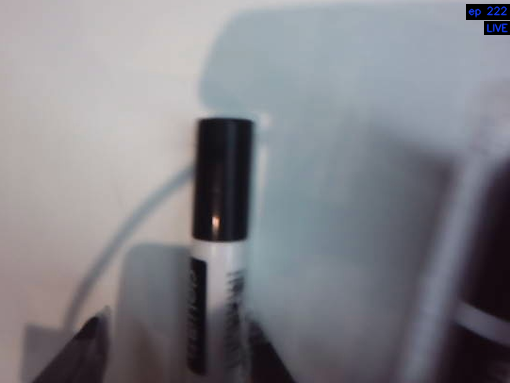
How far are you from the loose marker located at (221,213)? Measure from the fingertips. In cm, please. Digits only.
2.8

